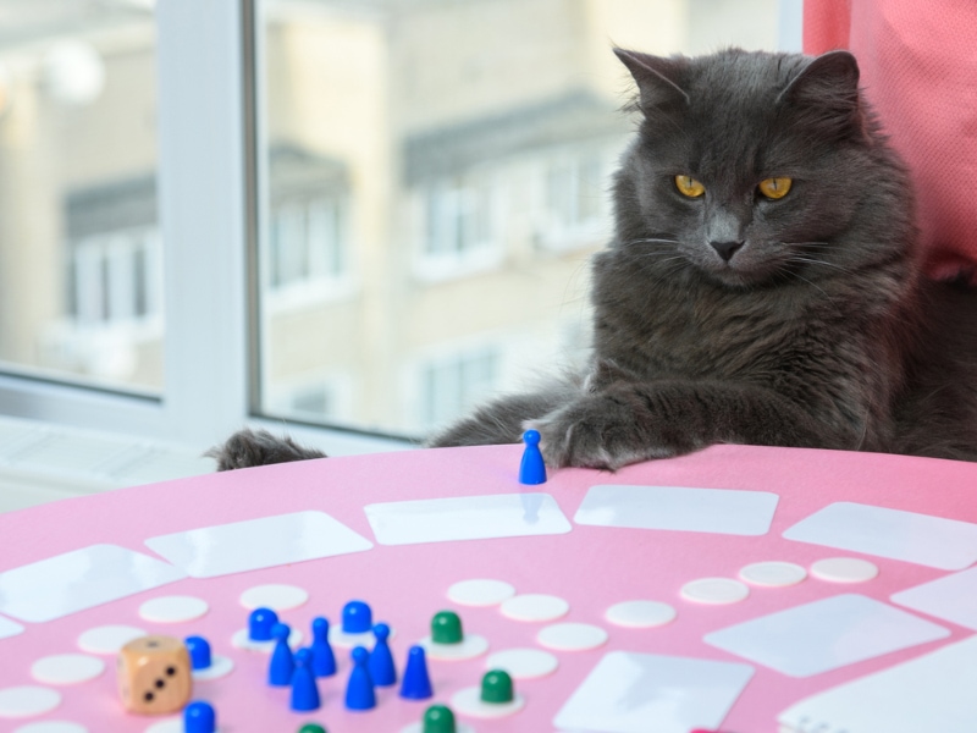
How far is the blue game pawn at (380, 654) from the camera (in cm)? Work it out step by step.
Edges: (376, 623), (385, 686)
Real size ≈ 2.4 cm
Apparent size = √((385 − 376)² + (686 − 623)²) = 64 px
Focal length ≈ 2350 px
Depth = focal length × real size ÷ apparent size = 2350 × 2.4 ÷ 64 = 88.1 cm
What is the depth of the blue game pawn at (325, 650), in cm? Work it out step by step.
Edges: (316, 617), (326, 676)
Real size ≈ 2.3 cm
Apparent size = √((326 − 316)² + (676 − 617)²) = 60 px
Depth = focal length × real size ÷ apparent size = 2350 × 2.3 ÷ 60 = 90.1 cm
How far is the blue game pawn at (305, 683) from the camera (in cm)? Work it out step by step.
Edges: (305, 647), (305, 711)
Real size ≈ 2.4 cm
Apparent size = 711 − 647 = 64 px
Depth = focal length × real size ÷ apparent size = 2350 × 2.4 ÷ 64 = 88.1 cm
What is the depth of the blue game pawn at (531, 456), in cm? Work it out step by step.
Edges: (532, 428), (532, 485)
Real size ≈ 2.6 cm
Apparent size = 485 − 428 = 57 px
Depth = focal length × real size ÷ apparent size = 2350 × 2.6 ÷ 57 = 107.2 cm
